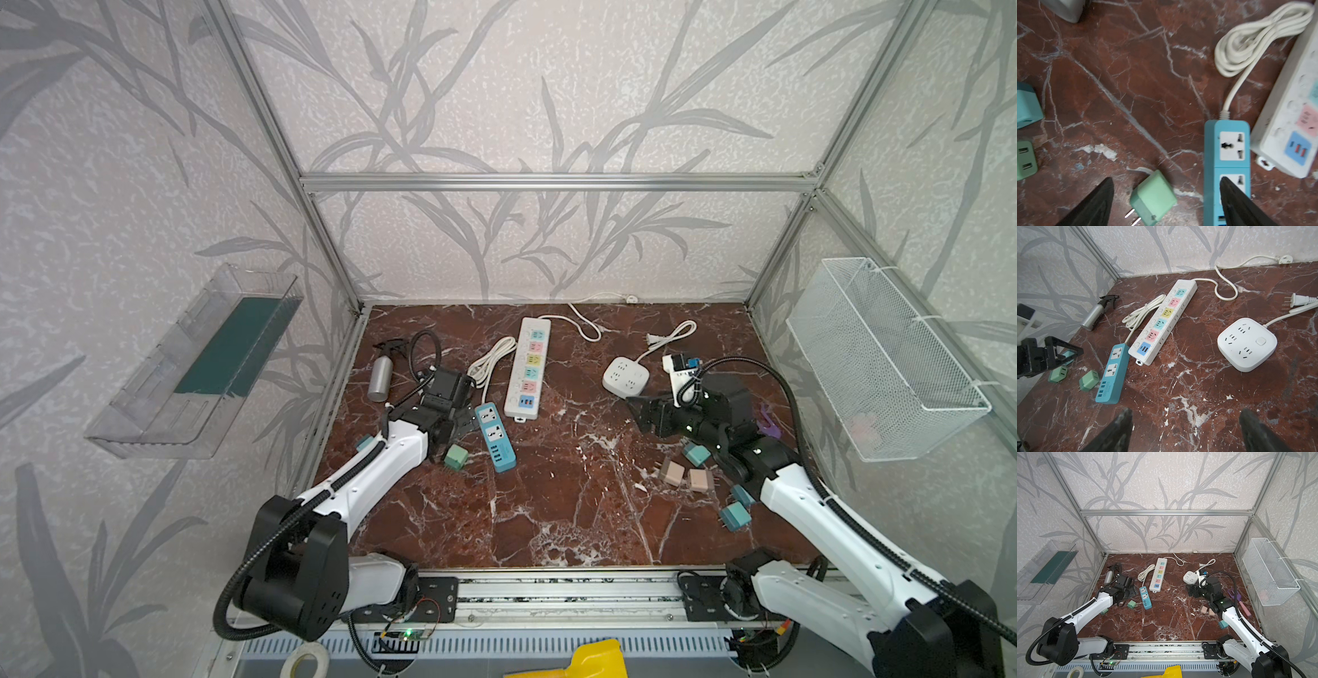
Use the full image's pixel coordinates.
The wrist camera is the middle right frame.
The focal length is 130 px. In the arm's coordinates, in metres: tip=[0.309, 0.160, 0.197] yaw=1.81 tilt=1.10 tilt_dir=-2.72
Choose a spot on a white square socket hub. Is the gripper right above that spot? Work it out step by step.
White square socket hub: pixel (1246, 346)
Spot straight below the gripper: (1217, 426)
Gap right in the picture ~ 0.084 m
Gap up in the picture ~ 0.130 m
Picture right, in the arm's axes = (cos(yaw), sin(yaw)) = (cos(1.81), sin(1.81)) = (-0.237, 0.972)
Picture up, in the arm's axes = (-sin(yaw), cos(yaw)) = (-0.972, -0.237)
Move = gap right * picture right + gap up * picture up = 0.084 * (-0.237, 0.972) + 0.130 * (-0.972, -0.237) = (-0.146, 0.051) m
Target = tip + move = (0.309, 0.160) + (-0.146, 0.051) = (0.163, 0.211) m
Length of the move = sqrt((-0.146)**2 + 0.051**2) = 0.155 m
Lined up (within 0.02 m)? 0.155 >= 0.02, so no
